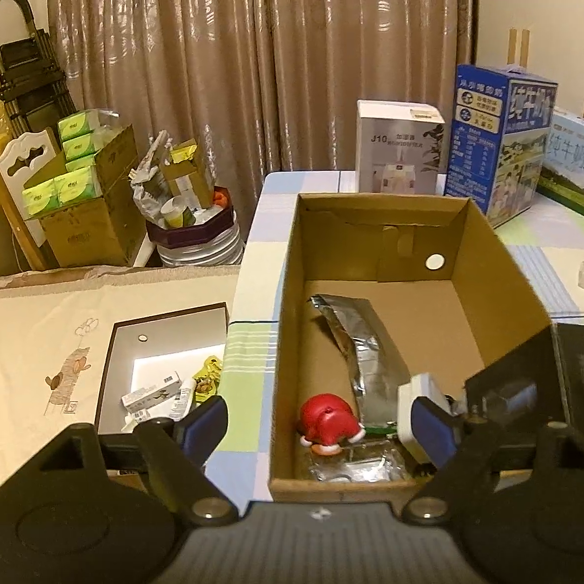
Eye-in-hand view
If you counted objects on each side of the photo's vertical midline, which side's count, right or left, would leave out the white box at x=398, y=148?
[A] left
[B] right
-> [A] left
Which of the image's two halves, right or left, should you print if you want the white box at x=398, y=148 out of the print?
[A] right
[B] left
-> [B] left
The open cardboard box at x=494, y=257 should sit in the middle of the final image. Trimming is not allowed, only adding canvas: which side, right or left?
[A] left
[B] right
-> [B] right
